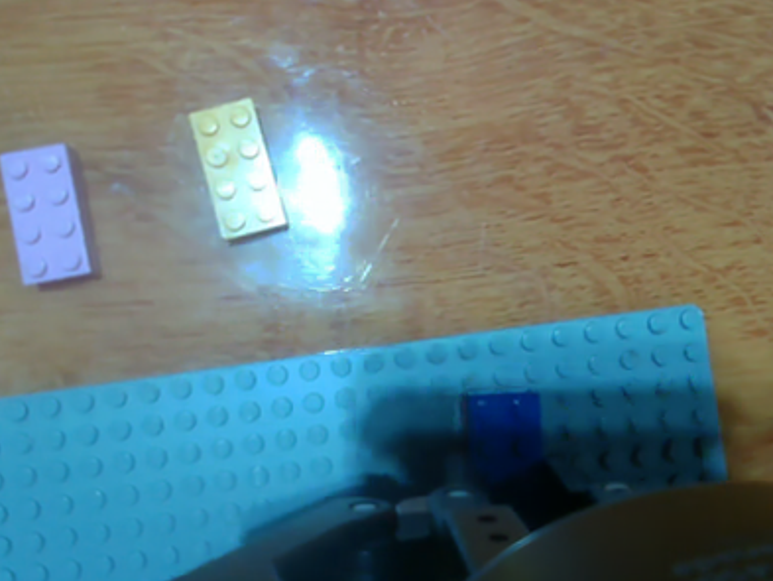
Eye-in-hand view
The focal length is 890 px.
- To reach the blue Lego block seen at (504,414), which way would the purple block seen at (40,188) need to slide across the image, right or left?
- Right.
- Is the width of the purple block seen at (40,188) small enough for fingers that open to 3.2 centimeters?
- Yes.
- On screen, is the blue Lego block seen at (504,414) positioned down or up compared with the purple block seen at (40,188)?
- Down.
